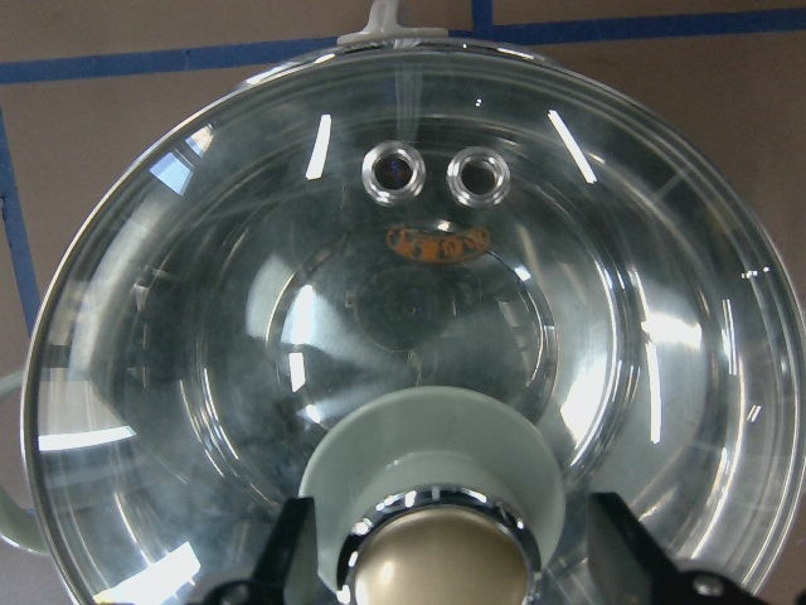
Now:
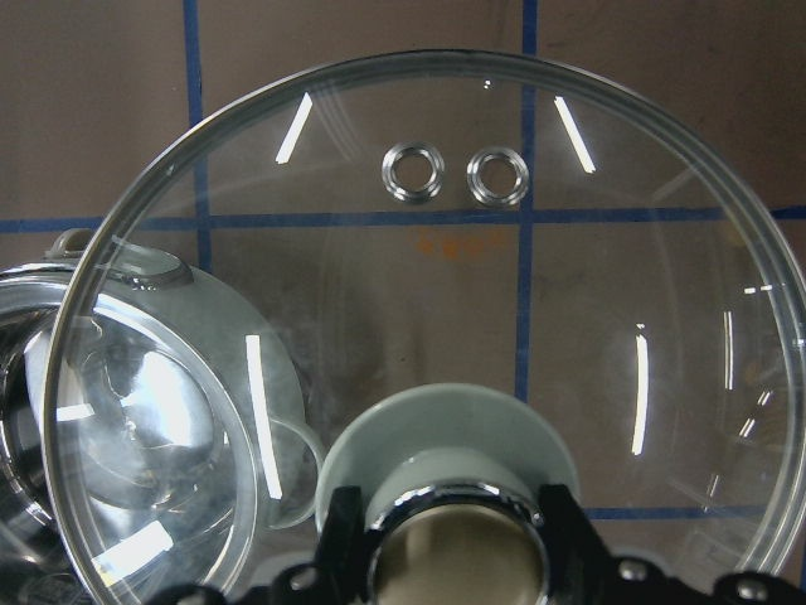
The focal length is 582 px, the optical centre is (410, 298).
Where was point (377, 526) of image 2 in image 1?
moved
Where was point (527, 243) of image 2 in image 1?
out of view
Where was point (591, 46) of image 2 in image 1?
out of view
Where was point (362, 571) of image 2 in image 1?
on the gripper
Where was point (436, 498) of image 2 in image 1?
moved
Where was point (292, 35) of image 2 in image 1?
out of view
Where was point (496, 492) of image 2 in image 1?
moved
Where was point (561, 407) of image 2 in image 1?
out of view
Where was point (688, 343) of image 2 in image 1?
out of view
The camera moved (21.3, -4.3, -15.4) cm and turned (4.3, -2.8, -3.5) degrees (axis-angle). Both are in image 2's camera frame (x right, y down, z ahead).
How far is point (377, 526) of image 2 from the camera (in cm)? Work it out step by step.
In image 1: it moved, so can't triangulate
Estimated depth ≈ 12.6 cm
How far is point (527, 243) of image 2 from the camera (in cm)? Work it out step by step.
In image 1: out of view, so can't triangulate
Estimated depth ≈ 43.3 cm
